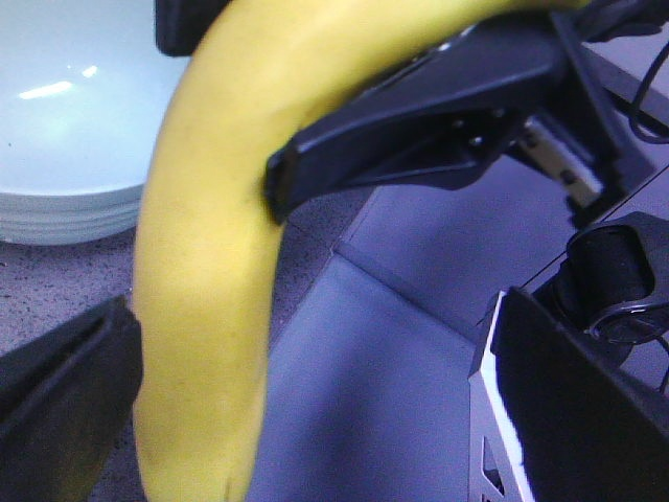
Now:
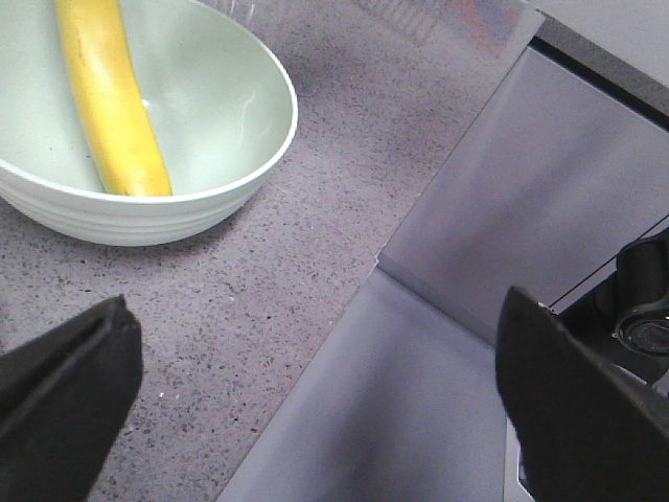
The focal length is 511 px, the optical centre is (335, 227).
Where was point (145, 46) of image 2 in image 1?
[73, 28]
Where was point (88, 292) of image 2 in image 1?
[8, 297]
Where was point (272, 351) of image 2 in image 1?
hidden
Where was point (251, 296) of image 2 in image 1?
hidden
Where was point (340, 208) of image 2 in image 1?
hidden
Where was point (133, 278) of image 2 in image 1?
[60, 281]
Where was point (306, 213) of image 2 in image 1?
hidden
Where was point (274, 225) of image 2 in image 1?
hidden
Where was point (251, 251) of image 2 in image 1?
hidden
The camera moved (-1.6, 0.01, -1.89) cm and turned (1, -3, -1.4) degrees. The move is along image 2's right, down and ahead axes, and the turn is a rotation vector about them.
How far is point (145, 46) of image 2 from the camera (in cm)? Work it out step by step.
In image 1: (73, 28)
Lens distortion: small
Without the rotation = (73, 28) rotated by (-1, 3, 1.4) degrees = (112, 37)
Shift in x = 112 - 145 = -33 px
Pixels from centre = 112 - 335 = -223 px
Depth = (focal length * move right - pixels from centre * move ahead) / shift = (511 * (-1.6) - (-223) * (-1.89)) / (-33) = (-817.6 - 421.47) / (-33) = -1239.07 / (-33) = 37.5 cm
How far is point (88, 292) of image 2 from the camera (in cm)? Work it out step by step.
In image 1: (8, 297)
Lens distortion: small
Without the rotation = (8, 297) rotated by (-1, 3, 1.4) degrees = (42, 296)
Shift in x = 42 - 88 = -46 px
Pixels from centre = 42 - 335 = -293 px
Depth = (focal length * move right - pixels from centre * move ahead) / shift = (511 * (-1.6) - (-293) * (-1.89)) / (-46) = (-817.6 - 553.77) / (-46) = -1371.37 / (-46) = 29.8 cm
